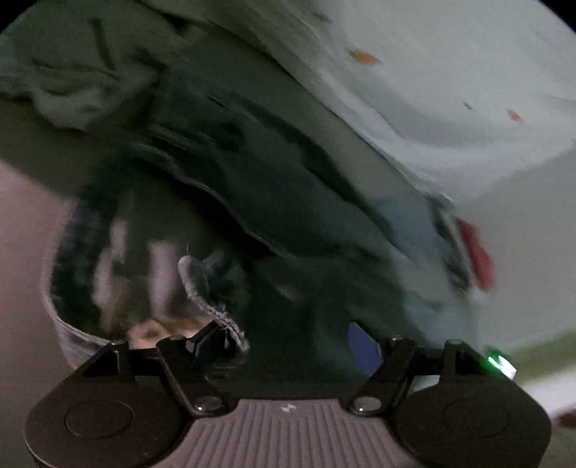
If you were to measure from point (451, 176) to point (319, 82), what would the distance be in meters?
0.655

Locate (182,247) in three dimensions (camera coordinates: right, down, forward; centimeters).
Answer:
(-9.1, -1.0, 21.6)

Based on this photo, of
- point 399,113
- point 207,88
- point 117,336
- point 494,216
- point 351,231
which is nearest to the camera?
point 117,336

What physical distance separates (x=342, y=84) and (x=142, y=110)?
1.504 feet

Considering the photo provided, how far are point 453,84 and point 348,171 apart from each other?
0.409 meters

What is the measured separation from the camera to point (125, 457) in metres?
0.035

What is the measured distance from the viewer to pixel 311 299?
0.895 feet

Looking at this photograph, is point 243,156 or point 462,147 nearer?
point 243,156

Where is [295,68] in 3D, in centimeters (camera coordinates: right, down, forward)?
(1.3, -39.4, 45.4)

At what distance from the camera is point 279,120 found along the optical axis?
34.6 cm

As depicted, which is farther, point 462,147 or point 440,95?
point 462,147

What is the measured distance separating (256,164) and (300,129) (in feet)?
0.467

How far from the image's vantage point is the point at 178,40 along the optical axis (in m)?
0.235

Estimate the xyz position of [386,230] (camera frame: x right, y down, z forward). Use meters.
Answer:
(0.178, -0.053, 0.465)

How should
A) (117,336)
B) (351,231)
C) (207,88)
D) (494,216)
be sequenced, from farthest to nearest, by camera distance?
(494,216), (351,231), (207,88), (117,336)

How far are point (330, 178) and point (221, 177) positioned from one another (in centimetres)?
19.4

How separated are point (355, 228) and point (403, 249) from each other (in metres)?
0.176

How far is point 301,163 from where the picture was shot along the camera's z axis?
1.133 feet

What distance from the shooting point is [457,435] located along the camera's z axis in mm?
42

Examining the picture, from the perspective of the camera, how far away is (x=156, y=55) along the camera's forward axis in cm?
21.7

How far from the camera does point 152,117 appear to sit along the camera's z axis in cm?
20.0

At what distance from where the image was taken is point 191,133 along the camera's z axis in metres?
0.231
